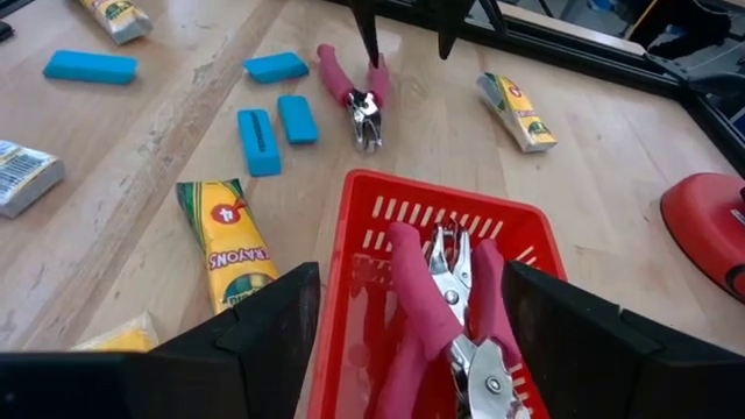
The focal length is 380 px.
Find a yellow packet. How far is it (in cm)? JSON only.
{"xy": [241, 271], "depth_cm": 18.3}
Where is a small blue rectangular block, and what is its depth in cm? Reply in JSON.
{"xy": [254, 126], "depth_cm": 26.7}
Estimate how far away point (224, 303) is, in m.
0.172
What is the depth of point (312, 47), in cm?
37.5
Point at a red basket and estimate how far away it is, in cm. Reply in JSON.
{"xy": [384, 198], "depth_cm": 20.4}
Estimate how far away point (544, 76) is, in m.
0.460
